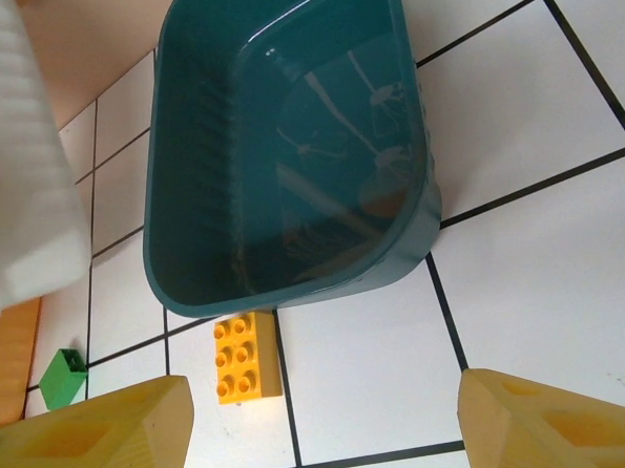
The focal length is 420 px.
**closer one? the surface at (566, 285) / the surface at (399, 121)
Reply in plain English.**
The surface at (566, 285) is closest.

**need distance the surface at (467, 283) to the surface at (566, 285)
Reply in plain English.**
Straight line: 4.1 centimetres.

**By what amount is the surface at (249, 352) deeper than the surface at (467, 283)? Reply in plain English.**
I'd say 3.4 centimetres.

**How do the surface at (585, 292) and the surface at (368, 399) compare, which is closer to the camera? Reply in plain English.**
It looks like the surface at (585, 292) is nearer.

